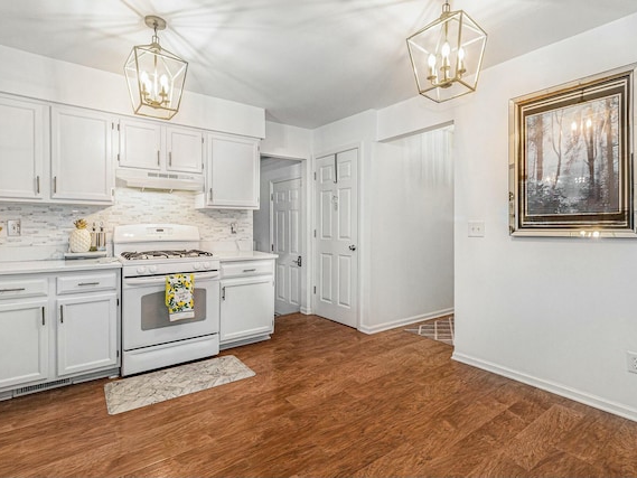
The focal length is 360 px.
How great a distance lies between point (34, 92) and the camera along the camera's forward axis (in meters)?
2.67

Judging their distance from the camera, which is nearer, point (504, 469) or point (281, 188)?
point (504, 469)

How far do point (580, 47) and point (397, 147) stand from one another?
1.97 meters

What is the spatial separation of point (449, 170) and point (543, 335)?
272cm

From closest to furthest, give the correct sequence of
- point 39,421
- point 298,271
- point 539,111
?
point 39,421 < point 539,111 < point 298,271

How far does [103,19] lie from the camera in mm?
2239

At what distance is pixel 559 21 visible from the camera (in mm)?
2335

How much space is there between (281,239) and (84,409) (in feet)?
10.9

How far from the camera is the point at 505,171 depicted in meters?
2.90

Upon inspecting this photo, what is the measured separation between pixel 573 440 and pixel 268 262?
271 cm

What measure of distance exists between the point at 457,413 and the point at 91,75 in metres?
3.79

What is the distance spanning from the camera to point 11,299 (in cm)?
239

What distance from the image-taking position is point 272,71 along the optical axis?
9.75ft

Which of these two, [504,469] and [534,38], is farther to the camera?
[534,38]

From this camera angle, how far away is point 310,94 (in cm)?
350

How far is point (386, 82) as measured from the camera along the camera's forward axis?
324 cm

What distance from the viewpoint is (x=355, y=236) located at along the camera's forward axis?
417 centimetres

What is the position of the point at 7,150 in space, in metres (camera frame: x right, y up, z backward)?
(-2.34, 0.67, -2.60)

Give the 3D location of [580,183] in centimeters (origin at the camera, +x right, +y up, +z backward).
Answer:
(178, 38, -249)

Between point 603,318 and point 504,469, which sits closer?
point 504,469

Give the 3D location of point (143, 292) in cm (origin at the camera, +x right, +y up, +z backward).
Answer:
(-144, -44, -289)

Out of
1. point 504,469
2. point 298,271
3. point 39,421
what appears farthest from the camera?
point 298,271

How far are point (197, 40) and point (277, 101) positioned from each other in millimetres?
1246
